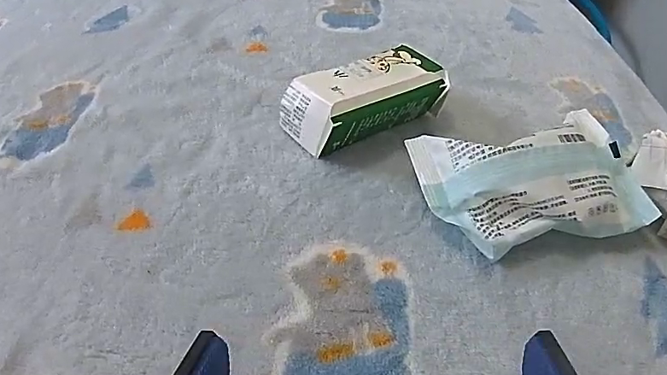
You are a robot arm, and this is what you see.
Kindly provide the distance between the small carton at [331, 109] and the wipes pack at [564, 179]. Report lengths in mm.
Approx. 111 millimeters.
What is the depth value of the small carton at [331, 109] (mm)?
Approx. 240 millimeters.
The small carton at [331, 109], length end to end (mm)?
Approx. 94 millimeters.
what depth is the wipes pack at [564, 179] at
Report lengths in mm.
Approx. 224 millimeters.
